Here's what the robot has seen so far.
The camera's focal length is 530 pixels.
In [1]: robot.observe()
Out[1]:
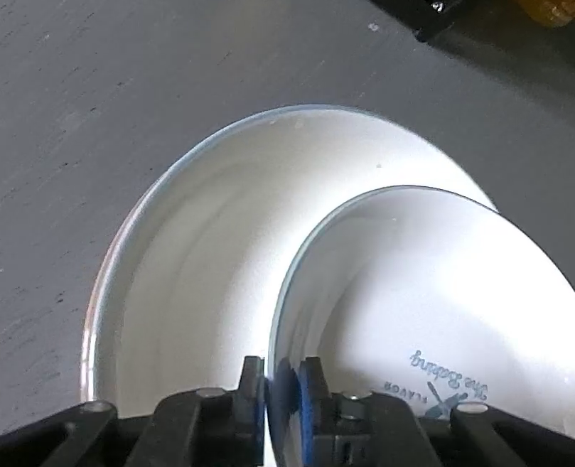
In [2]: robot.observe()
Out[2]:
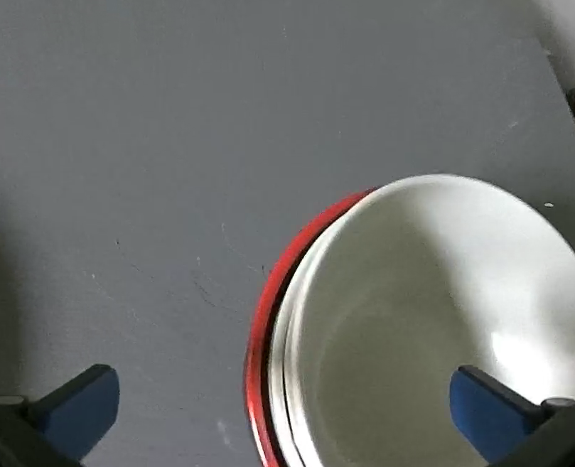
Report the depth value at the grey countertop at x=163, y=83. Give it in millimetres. 294
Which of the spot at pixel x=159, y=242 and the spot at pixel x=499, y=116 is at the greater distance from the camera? spot at pixel x=499, y=116
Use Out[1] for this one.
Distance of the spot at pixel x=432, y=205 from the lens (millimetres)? 198
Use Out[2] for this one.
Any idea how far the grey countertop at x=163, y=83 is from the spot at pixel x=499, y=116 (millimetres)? 246
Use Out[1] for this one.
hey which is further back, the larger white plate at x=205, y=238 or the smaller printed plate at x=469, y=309 smaller printed plate
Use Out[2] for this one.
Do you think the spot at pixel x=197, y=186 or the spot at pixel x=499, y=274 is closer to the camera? spot at pixel x=499, y=274
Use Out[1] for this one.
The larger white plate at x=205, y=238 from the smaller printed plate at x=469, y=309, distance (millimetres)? 112
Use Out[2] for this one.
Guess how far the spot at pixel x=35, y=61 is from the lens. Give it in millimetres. 274
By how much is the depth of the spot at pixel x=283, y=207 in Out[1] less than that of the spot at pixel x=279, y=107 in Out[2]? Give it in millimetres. 113
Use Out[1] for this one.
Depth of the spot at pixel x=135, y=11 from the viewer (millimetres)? 214
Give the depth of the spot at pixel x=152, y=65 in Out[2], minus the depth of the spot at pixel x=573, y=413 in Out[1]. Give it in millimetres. 97
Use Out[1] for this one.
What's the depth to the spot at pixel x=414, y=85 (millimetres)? 291
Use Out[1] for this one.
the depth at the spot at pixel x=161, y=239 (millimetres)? 164
